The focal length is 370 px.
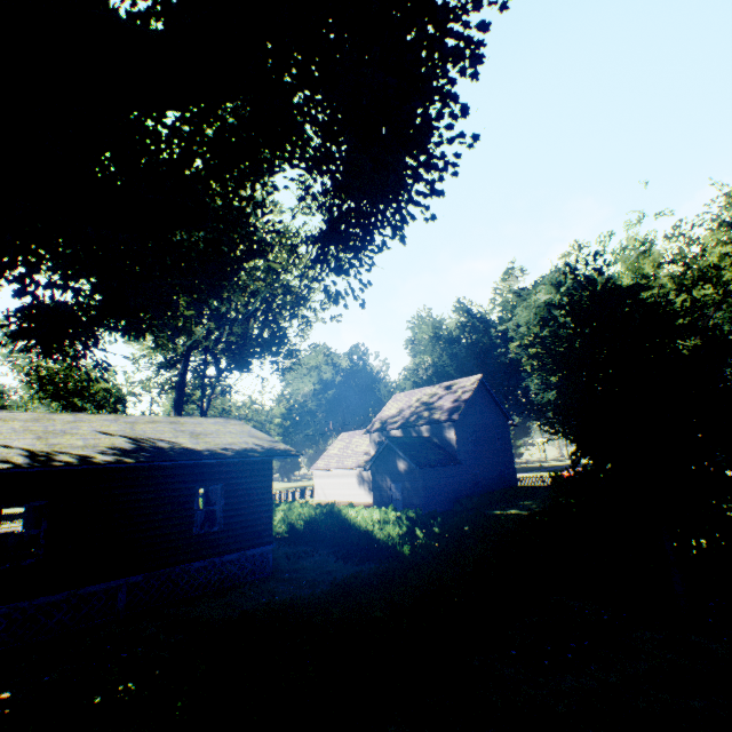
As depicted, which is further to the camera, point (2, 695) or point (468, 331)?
point (468, 331)

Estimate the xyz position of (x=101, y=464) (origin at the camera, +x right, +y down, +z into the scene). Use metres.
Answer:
(-7.51, 2.80, 10.38)

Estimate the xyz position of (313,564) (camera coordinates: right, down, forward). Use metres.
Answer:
(-2.18, 8.29, 15.30)

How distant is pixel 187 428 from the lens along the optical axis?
15938 millimetres

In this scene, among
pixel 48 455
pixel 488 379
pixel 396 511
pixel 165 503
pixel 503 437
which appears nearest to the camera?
pixel 48 455

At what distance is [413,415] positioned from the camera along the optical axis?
35344 millimetres

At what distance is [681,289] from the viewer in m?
9.76

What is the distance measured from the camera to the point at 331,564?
1512 cm

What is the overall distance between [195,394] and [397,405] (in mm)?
20421

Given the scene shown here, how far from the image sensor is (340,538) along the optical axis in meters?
18.5

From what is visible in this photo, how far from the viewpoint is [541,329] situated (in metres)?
67.2

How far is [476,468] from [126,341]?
1319 inches

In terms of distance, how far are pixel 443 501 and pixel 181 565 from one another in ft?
65.4

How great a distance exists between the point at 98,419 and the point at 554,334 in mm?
17284

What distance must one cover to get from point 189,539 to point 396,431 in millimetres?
24579

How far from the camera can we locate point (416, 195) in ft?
30.2

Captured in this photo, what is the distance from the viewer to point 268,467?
49.7 feet

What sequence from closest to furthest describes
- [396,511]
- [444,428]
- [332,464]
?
[396,511] < [444,428] < [332,464]

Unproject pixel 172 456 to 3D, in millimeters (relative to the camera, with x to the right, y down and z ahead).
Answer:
(-6273, 2942, 11844)

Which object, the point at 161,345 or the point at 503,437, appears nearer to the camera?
the point at 161,345

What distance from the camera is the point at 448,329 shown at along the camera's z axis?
77500 mm

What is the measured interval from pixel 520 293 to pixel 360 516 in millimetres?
57931

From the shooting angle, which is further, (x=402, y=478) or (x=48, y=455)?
(x=402, y=478)
